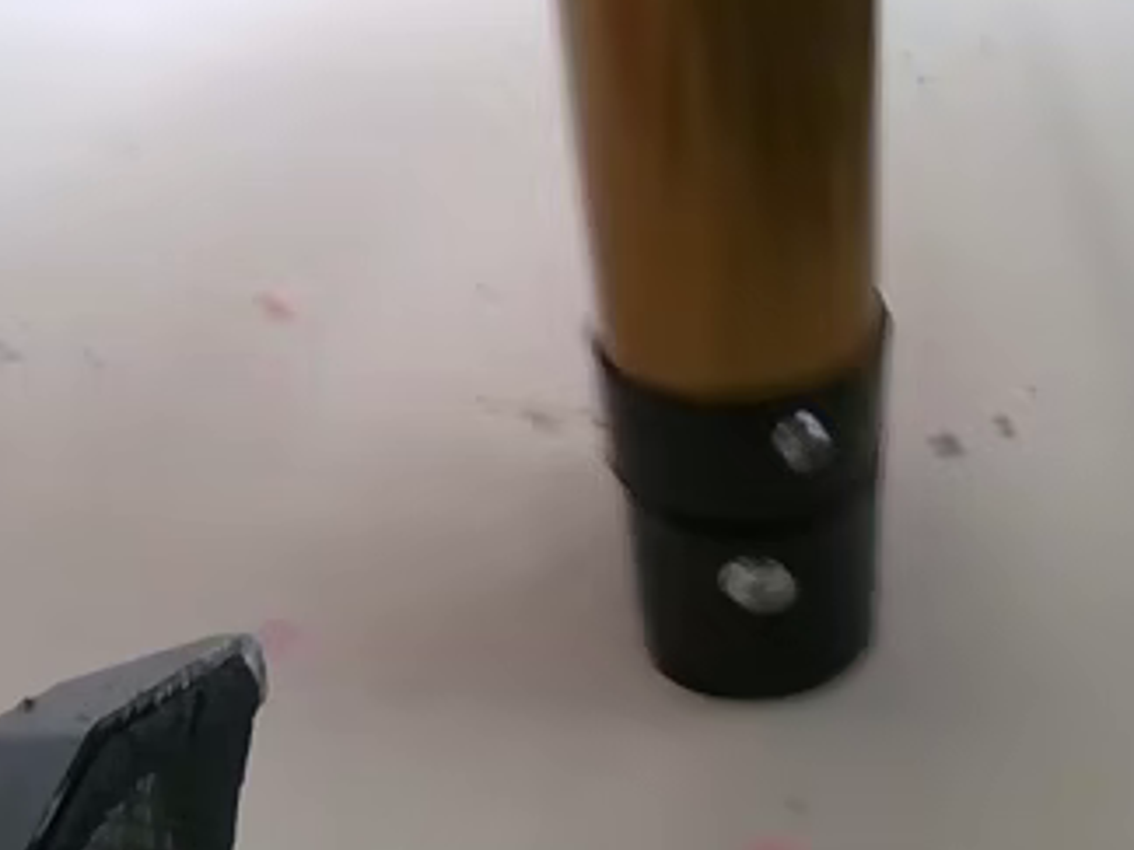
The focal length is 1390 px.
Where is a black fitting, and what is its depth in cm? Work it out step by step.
Position in the image: (747, 491)
Endpoints: (631, 531), (877, 500)
Size in pixels = sqrt((877 - 631)^2 + (531 - 500)^2) = 248 px
Physical size ≈ 2.7 cm
Distance = focal length * physical size / size in pixels = 1390 * 2.7 / 248 = 15.1 cm
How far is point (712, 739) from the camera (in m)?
0.156
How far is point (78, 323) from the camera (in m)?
0.239
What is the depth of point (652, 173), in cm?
12.7
